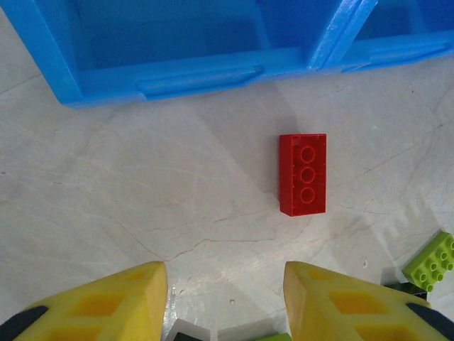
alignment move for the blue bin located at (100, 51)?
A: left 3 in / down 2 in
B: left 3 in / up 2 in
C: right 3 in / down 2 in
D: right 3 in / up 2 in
B

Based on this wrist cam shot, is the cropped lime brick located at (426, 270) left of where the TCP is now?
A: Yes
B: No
B

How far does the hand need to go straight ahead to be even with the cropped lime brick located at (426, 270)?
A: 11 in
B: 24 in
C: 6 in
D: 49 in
C

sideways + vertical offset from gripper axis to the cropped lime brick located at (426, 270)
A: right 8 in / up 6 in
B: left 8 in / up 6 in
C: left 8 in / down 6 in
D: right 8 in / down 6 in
D

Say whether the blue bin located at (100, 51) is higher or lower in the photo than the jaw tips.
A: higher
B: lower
A

